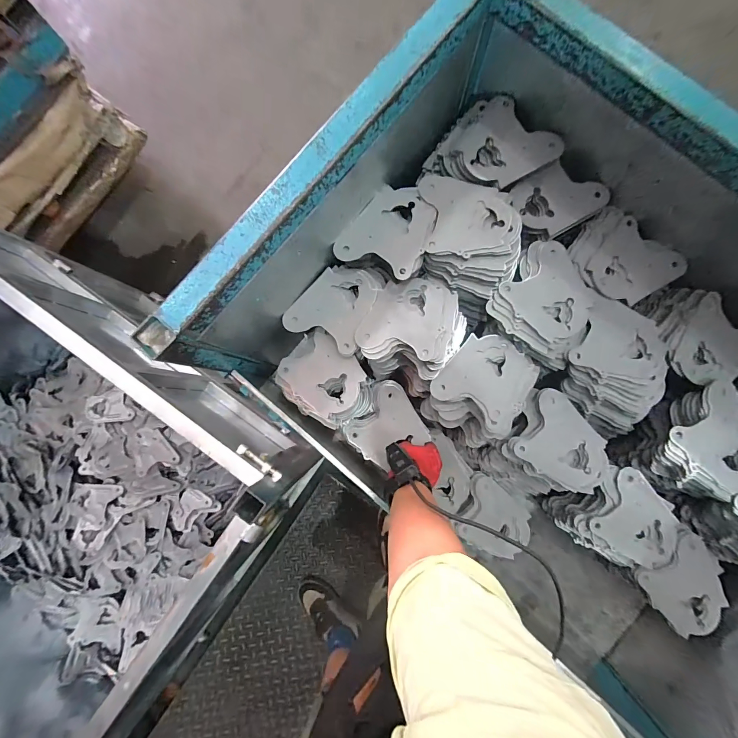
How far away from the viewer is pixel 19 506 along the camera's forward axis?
120.4 centimetres

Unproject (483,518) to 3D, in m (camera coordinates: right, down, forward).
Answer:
(0.238, 0.310, 0.720)

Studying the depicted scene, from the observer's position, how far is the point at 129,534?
1115 millimetres

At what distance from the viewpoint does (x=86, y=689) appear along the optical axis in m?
1.251

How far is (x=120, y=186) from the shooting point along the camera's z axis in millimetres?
1858

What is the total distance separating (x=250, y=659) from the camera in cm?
116.8

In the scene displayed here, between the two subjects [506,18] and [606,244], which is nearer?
[506,18]

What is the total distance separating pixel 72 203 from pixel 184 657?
207.1 cm

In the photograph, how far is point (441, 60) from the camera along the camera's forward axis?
497mm

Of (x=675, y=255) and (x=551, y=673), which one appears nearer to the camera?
(x=551, y=673)

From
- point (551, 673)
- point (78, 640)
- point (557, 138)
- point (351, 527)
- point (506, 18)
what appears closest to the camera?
point (551, 673)

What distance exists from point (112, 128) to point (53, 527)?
1.707 meters

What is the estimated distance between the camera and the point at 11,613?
4.314 feet

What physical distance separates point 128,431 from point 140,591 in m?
0.549

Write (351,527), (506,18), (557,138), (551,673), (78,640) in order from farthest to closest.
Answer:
(78,640) → (351,527) → (557,138) → (506,18) → (551,673)

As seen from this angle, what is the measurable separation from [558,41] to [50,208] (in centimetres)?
190.4

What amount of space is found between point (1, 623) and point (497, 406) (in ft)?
6.594

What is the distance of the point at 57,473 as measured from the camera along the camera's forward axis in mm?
1165

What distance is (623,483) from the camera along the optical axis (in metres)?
0.627

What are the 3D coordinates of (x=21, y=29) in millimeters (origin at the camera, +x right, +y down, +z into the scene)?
(-1295, -1266, 1292)

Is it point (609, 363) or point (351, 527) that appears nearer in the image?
point (609, 363)

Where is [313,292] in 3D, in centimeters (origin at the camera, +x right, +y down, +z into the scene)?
(-9.8, -13.3, 60.8)

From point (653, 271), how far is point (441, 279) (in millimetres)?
398
